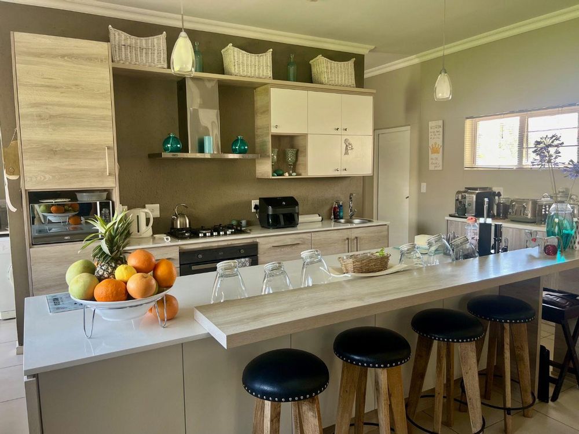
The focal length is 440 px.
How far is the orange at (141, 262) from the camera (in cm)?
160.0
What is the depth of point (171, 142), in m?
3.746
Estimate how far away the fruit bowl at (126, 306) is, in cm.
153.2
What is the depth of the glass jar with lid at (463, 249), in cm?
247.5
